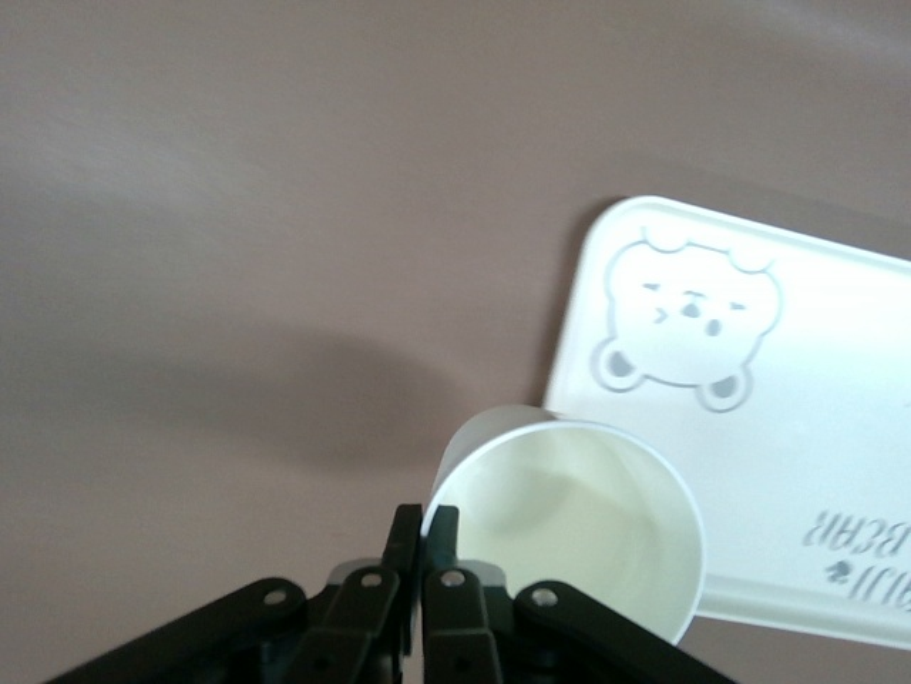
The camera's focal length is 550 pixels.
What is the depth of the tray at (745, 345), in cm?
31.4
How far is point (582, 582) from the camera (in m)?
0.197
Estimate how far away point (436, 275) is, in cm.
28.4
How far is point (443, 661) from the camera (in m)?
0.087
